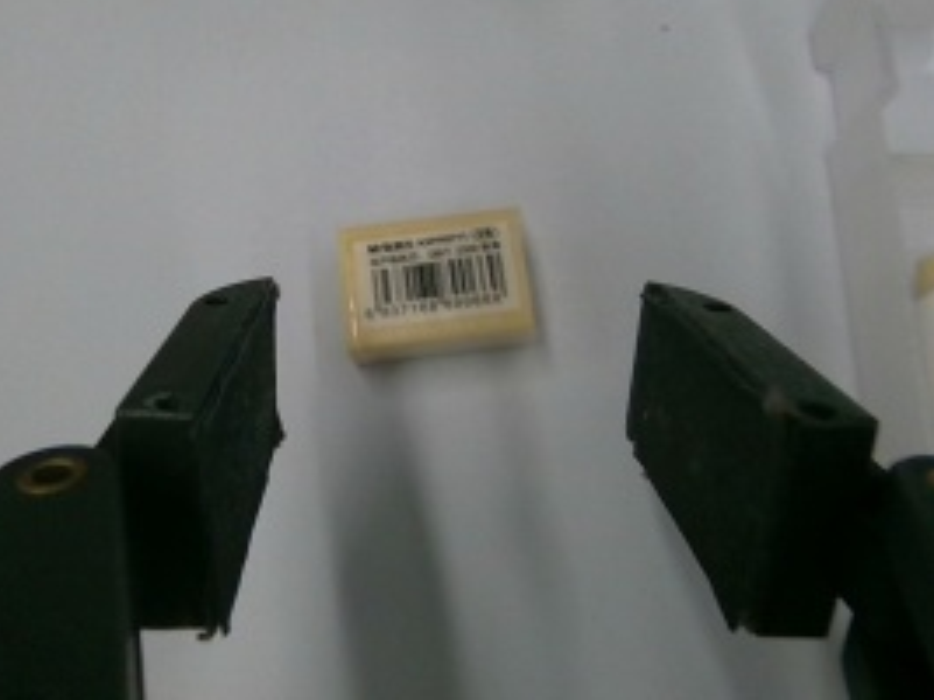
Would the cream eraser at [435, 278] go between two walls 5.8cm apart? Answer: Yep.
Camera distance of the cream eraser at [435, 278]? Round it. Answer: 13cm.
